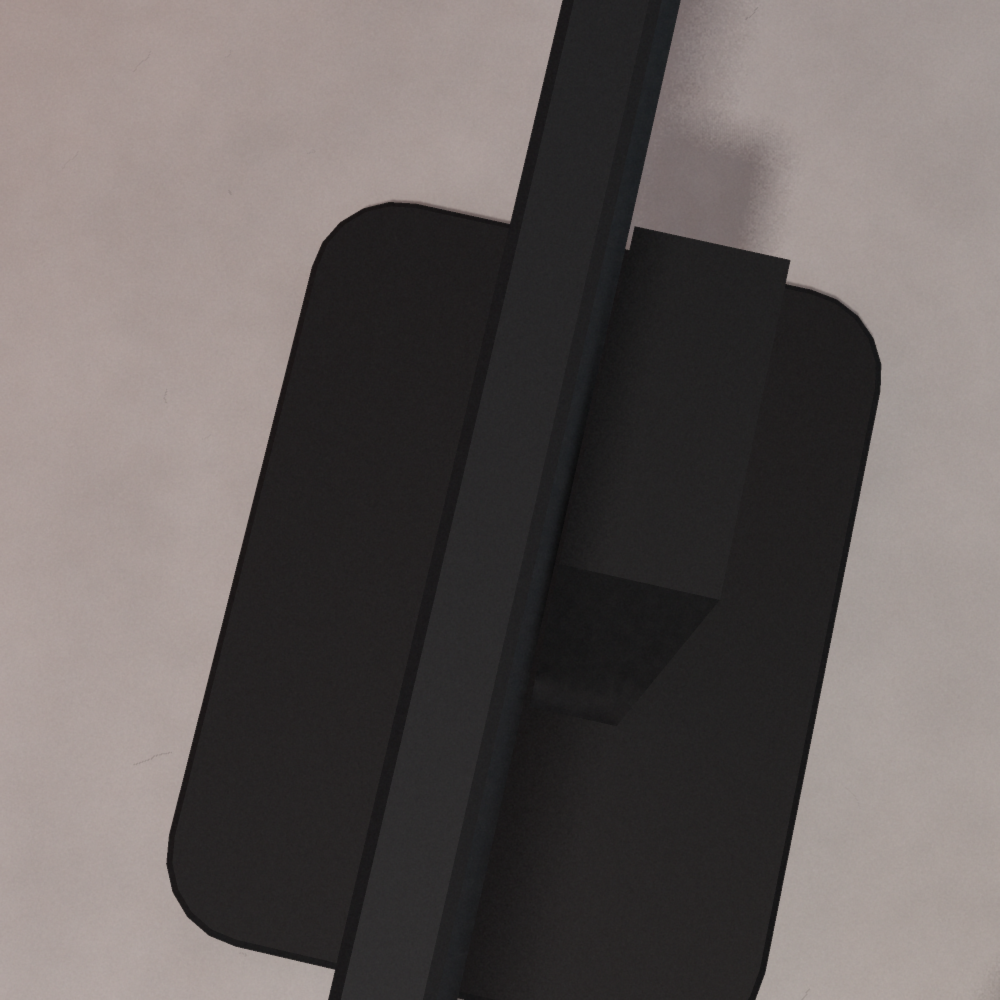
what is distance of the monitor at (346, 544) to the camera
Measure in cm. Answer in a sentence.
The depth of the monitor at (346, 544) is 58.7 cm.
Please tell me the depth of pixel (869, 344) as seen from the camera. Measure in cm. Answer in a sentence.
The depth of pixel (869, 344) is 59.8 cm.
Pixel (579, 749) — depth, in cm? Answer in a sentence.
The camera sees pixel (579, 749) at a depth of 57.7 cm.
How far into the scene is pixel (393, 696), counting from the camera, in cm? Answer in a sentence.
The depth at pixel (393, 696) is 58.0 cm.
How far is pixel (515, 161) to the monitor at (346, 544), in cm? Answer in a sentence.
distance from pixel (515, 161) to the monitor at (346, 544) is roughly 12.8 cm
